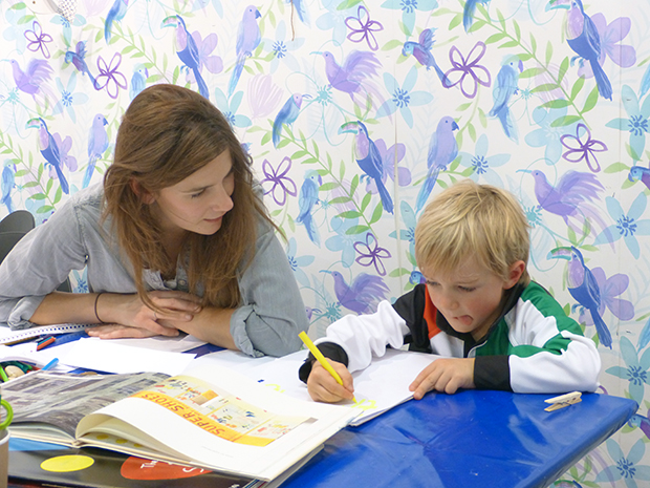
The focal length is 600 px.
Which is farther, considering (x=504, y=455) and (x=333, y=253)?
(x=333, y=253)

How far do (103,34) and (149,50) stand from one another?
24 cm

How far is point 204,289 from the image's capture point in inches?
54.1

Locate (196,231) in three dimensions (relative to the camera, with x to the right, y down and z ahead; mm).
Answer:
(-282, -28, 1317)

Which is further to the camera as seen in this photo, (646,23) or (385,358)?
(646,23)

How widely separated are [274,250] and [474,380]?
589 millimetres

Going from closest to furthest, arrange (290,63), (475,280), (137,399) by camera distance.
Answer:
(137,399) → (475,280) → (290,63)

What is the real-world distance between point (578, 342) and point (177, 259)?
88 centimetres

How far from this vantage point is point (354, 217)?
6.46 feet

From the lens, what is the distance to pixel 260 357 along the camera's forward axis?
122 centimetres

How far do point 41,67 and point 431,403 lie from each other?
2334 mm

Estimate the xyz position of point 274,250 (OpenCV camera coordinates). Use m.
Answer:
(-0.11, 0.01, 1.35)

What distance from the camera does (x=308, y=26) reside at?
1.95 m

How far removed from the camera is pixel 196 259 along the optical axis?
1354mm

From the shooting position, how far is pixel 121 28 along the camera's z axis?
7.51ft

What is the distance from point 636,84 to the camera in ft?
4.88

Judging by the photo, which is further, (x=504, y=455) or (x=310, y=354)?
(x=310, y=354)

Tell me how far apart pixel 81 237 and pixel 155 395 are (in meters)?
0.75

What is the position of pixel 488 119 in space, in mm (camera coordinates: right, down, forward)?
(461, -353, 1693)

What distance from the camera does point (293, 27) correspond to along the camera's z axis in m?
1.98

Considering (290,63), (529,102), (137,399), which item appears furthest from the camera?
(290,63)

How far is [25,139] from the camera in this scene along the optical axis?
2605mm

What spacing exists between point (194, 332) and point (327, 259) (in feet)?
2.69
